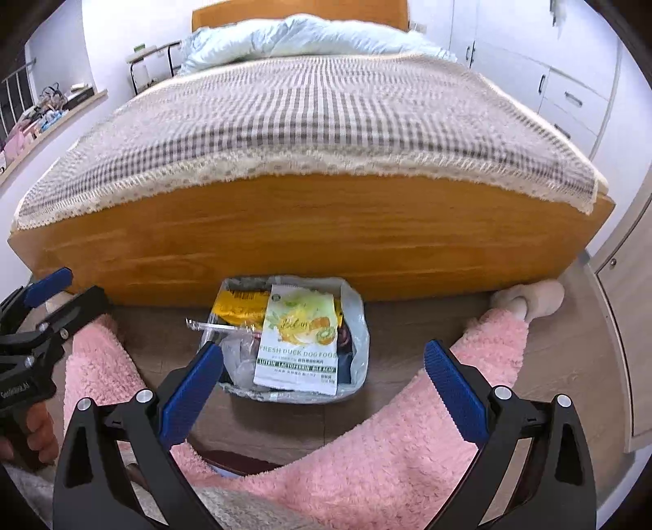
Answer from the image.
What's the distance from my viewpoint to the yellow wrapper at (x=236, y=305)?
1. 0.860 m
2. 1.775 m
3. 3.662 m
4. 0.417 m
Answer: 4. 0.417 m
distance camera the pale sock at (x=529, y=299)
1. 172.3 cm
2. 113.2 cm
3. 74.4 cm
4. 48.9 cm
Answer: 4. 48.9 cm
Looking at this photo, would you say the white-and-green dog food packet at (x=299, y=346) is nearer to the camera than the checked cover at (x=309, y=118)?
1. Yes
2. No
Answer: 2. No
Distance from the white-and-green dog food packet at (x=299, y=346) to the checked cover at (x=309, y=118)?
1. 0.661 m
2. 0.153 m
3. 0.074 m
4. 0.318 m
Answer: 4. 0.318 m
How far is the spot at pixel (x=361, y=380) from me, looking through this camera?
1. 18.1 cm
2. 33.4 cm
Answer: 2. 33.4 cm
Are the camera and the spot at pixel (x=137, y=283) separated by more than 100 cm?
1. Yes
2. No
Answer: 2. No
